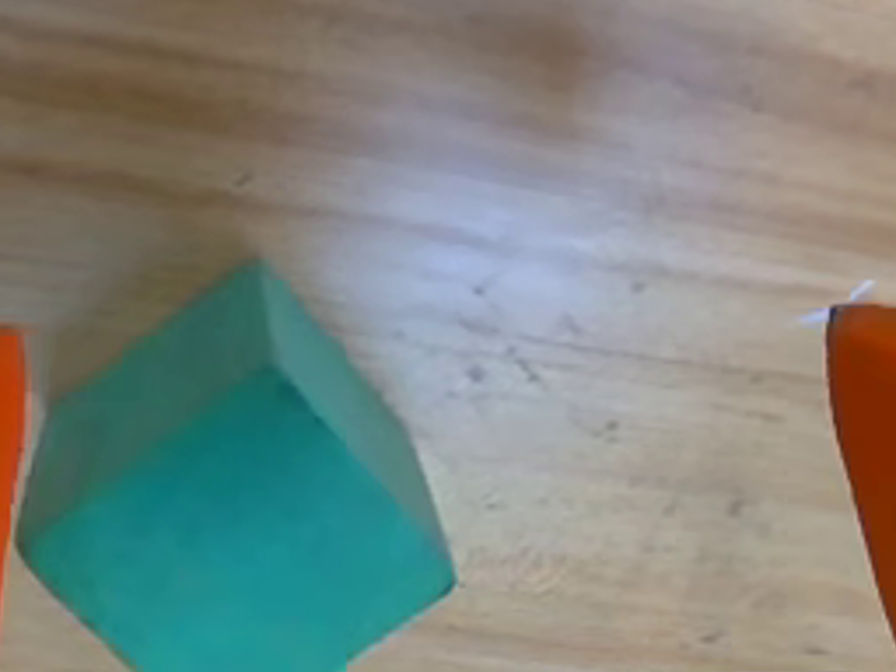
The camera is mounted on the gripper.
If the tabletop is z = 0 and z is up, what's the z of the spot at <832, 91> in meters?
0.000
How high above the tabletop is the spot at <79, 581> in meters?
0.041
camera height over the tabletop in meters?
0.190
